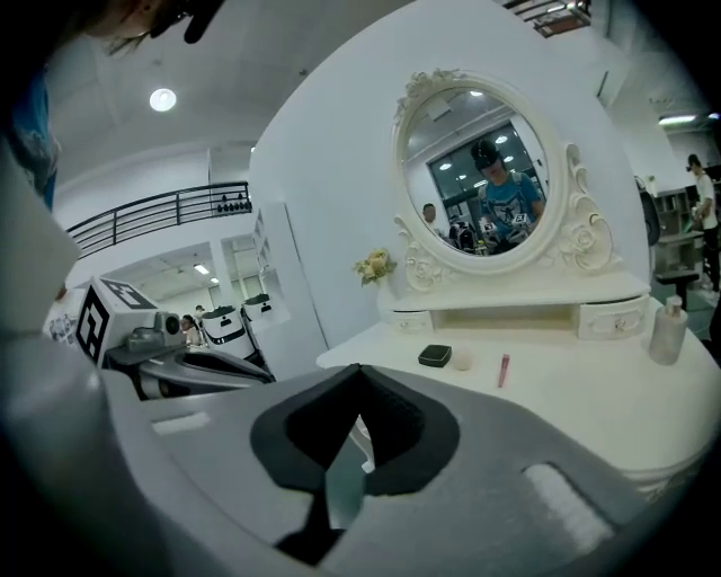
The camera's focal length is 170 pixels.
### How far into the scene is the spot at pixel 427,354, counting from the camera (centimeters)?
Roughly 37.3 centimeters.

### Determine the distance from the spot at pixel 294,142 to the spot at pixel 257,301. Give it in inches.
Roughly 90.9 inches.

